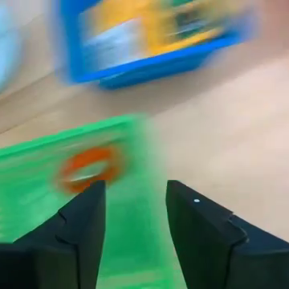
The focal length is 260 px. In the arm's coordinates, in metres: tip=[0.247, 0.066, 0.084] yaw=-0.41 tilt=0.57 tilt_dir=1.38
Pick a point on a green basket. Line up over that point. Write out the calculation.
Green basket: pixel (26, 205)
Going straight down, the gripper lands at: (142, 196)
Offset right in the picture ~ -0.097 m
Offset up in the picture ~ -0.007 m
Picture right, in the arm's axes = (cos(yaw), sin(yaw)) = (cos(-0.41), sin(-0.41)) = (0.917, -0.399)
Picture up, in the arm's axes = (-sin(yaw), cos(yaw)) = (0.399, 0.917)
Move = offset right * picture right + offset up * picture up = -0.097 * (0.917, -0.399) + (-0.007) * (0.399, 0.917) = (-0.092, 0.032) m
New position = tip + move = (0.247, 0.066) + (-0.092, 0.032) = (0.155, 0.098) m
Length of the move = sqrt((-0.092)**2 + 0.032**2) = 0.097 m
Lined up before the move (within 0.02 m)? 0.097 >= 0.02, so no
